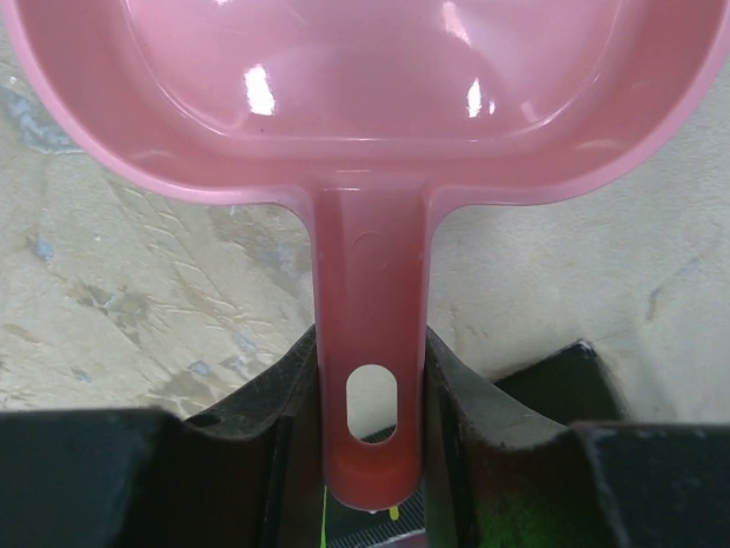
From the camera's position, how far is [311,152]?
0.390 feet

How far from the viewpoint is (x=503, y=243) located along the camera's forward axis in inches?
6.49

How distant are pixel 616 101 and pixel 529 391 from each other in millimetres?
127

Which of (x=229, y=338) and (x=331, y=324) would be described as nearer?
(x=331, y=324)

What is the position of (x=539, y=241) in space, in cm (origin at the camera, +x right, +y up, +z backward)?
(6.3, 1.2, -16.4)

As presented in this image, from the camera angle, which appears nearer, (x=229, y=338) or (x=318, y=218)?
(x=318, y=218)

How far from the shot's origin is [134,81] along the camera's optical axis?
115 mm

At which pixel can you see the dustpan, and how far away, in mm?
(369, 93), 118 mm

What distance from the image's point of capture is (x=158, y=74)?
0.118 metres

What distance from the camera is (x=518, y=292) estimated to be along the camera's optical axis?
7.04 inches

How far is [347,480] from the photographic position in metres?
0.116

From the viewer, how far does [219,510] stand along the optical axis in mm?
52

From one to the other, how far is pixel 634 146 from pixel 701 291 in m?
0.124

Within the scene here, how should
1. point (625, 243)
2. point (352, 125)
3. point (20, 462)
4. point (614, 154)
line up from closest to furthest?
point (20, 462)
point (614, 154)
point (352, 125)
point (625, 243)

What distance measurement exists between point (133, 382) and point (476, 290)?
15.7 cm

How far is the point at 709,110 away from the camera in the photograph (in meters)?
0.136

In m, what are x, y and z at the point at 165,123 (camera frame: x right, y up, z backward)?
(-0.050, 0.038, -0.117)

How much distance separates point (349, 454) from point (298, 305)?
0.078 m
